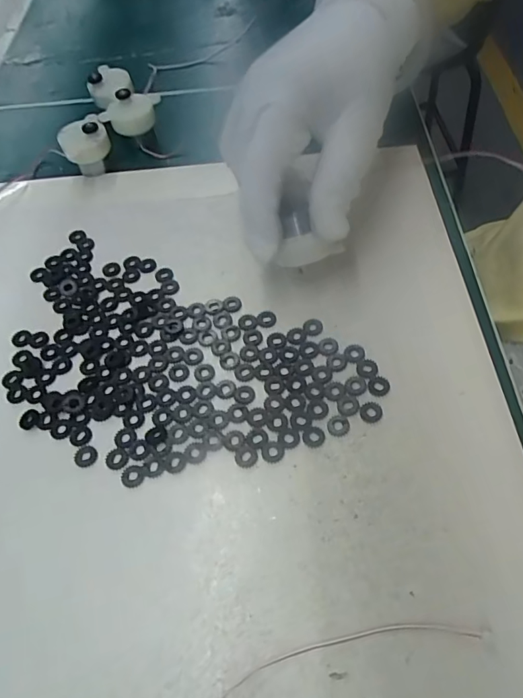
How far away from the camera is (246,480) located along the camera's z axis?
0.708 ft

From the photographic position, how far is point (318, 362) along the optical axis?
0.808 feet

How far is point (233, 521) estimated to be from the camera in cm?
20.5

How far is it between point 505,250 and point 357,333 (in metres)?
0.119

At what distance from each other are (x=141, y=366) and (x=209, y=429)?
0.054 metres

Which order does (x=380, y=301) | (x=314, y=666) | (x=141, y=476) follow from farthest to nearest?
1. (x=380, y=301)
2. (x=141, y=476)
3. (x=314, y=666)

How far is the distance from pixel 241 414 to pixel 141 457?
0.052 meters

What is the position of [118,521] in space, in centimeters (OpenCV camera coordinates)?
(-6.4, 7.8, 20.9)

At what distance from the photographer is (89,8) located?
0.496 meters

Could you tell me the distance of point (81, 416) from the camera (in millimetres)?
240

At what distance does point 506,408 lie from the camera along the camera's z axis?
0.733 feet

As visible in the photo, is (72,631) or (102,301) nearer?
(72,631)

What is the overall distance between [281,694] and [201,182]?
0.297m

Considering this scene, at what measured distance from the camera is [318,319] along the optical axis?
261 millimetres

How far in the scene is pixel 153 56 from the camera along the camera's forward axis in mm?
431

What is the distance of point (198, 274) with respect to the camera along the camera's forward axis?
28.8 cm

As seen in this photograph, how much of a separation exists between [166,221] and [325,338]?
139 millimetres

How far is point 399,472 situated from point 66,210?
27.1 cm

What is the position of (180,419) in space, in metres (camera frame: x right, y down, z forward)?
(-0.040, 0.036, 0.234)

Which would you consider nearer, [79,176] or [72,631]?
[72,631]

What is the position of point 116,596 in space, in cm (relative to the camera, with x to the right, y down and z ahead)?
(-6.0, 10.4, 19.3)

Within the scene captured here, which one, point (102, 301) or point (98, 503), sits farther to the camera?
point (102, 301)

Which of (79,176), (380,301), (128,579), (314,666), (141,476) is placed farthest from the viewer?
(79,176)
